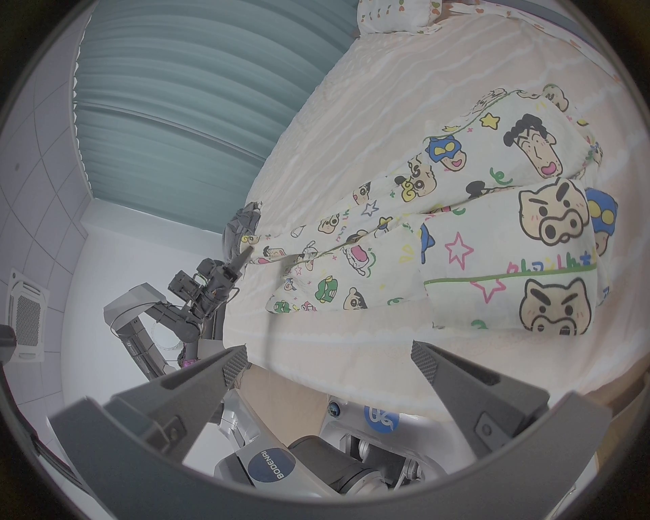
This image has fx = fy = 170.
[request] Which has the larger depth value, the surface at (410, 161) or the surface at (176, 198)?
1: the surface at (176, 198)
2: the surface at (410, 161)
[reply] 1: the surface at (176, 198)
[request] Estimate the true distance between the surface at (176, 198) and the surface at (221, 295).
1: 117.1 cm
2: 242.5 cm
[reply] 2: 242.5 cm
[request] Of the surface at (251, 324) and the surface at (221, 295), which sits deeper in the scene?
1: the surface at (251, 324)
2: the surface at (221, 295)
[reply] 1: the surface at (251, 324)
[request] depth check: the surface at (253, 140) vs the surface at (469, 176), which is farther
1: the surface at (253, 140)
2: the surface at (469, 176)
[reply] 1: the surface at (253, 140)
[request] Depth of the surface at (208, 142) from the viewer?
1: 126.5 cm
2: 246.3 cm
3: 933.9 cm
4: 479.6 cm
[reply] 1: 126.5 cm
